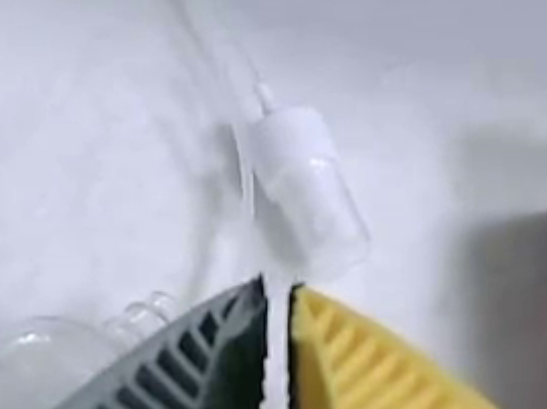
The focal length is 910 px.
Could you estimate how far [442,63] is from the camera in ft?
1.015

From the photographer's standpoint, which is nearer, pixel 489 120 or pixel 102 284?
pixel 102 284

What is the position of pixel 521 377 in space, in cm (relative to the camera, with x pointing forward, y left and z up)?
(23.5, -6.4, -4.4)

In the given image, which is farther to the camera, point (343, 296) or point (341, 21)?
point (341, 21)

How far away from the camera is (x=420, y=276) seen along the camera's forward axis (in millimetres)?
250

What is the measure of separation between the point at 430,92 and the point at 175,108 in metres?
0.085

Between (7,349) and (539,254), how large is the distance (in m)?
0.146

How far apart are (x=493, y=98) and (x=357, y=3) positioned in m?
0.061

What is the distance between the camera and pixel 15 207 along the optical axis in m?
0.244

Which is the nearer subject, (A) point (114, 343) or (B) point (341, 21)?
(A) point (114, 343)

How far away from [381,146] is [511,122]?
4.9 centimetres

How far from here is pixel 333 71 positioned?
29.8 centimetres

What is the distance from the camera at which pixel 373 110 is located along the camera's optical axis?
289 mm

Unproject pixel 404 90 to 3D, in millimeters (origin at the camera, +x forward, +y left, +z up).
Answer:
(298, -43, 38)

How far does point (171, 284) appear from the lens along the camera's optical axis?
0.775 ft

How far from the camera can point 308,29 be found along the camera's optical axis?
0.310 metres

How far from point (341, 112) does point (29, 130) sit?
0.306 ft

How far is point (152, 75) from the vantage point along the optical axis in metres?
0.283

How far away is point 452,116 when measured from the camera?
0.293m

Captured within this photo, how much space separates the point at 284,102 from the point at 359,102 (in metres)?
0.025

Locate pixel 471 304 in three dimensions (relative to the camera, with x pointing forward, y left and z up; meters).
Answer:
(0.247, -0.053, -0.027)
